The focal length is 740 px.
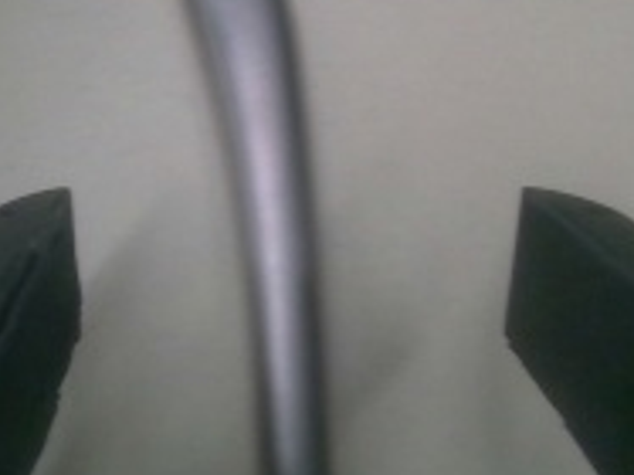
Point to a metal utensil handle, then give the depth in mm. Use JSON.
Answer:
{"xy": [262, 195], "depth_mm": 129}

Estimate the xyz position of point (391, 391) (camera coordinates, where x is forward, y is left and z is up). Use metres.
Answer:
(0.126, -0.012, -0.025)

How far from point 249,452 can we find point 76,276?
45 mm

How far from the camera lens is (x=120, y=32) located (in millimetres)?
130

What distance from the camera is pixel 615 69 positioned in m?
0.150

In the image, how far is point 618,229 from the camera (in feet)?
0.293

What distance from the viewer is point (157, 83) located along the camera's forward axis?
130mm

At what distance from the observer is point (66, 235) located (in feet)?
0.286

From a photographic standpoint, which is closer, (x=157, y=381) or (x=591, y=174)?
(x=157, y=381)

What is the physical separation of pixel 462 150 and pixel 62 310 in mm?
82

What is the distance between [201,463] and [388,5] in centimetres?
9.1

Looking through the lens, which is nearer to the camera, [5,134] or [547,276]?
[547,276]

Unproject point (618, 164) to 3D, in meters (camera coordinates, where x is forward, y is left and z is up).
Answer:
(0.145, -0.056, 0.014)

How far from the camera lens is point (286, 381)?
123mm

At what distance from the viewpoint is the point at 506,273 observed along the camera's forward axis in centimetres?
13.6

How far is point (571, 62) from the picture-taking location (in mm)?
149

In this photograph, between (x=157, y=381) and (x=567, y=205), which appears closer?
(x=567, y=205)
